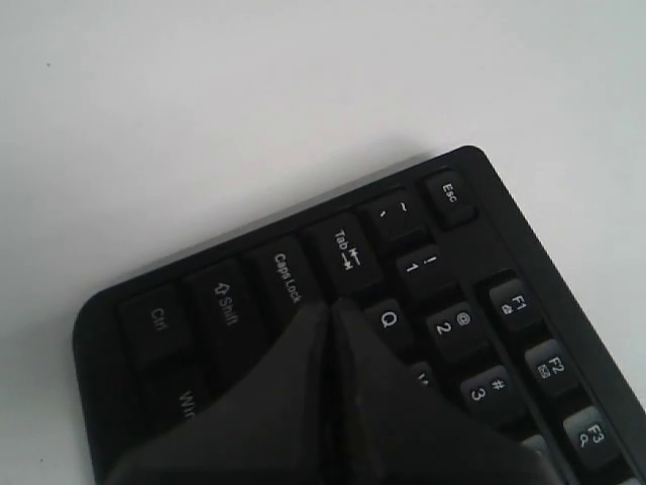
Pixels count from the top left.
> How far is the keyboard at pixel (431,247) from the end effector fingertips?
about 2.0 inches
